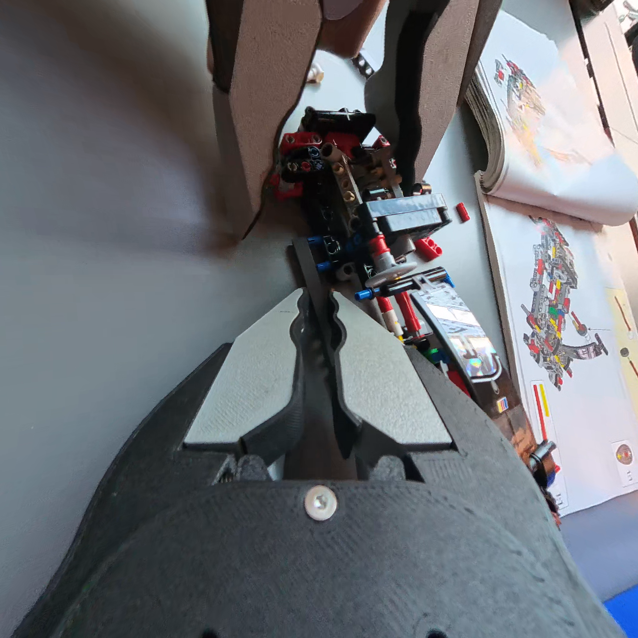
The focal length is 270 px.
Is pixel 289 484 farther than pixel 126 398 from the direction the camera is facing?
No

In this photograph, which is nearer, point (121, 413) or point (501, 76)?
point (121, 413)

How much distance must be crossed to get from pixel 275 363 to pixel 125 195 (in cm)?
11.7

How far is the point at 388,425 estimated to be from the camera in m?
0.07

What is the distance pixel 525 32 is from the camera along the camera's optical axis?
12.87 inches

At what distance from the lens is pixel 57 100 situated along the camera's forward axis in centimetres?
12.7

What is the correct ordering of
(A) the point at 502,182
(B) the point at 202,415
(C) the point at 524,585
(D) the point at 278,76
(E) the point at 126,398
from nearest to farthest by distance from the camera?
(C) the point at 524,585
(B) the point at 202,415
(D) the point at 278,76
(E) the point at 126,398
(A) the point at 502,182

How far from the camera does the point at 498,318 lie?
0.693 feet

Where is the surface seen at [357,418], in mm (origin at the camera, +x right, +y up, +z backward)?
(10, -26, -70)

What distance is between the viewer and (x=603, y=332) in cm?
25.1

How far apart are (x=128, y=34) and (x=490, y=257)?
0.908ft

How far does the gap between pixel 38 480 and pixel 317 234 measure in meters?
0.16

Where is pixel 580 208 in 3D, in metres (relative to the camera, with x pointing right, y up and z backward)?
(0.246, 0.104, -0.252)

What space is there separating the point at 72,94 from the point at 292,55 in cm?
12.0

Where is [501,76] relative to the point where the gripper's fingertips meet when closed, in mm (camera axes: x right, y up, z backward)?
(177, 221, -106)

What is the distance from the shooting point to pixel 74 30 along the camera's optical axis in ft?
0.45

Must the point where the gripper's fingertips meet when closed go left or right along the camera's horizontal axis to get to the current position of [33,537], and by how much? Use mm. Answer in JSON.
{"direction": "left", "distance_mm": 101}

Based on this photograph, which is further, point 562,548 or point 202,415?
point 202,415

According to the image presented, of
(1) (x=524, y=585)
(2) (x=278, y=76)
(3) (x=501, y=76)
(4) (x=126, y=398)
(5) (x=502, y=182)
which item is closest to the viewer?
(1) (x=524, y=585)

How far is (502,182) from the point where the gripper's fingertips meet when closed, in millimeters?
188

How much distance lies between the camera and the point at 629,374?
0.25 meters

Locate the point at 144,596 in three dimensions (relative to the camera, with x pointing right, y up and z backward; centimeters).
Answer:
(-2.6, -4.1, -3.9)

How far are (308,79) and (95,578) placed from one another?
25.3 cm

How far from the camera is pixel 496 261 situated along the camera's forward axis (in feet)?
0.70

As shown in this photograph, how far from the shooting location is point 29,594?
3.60 inches

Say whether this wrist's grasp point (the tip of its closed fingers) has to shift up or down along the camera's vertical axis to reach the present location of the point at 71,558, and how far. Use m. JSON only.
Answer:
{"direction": "down", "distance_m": 0.055}
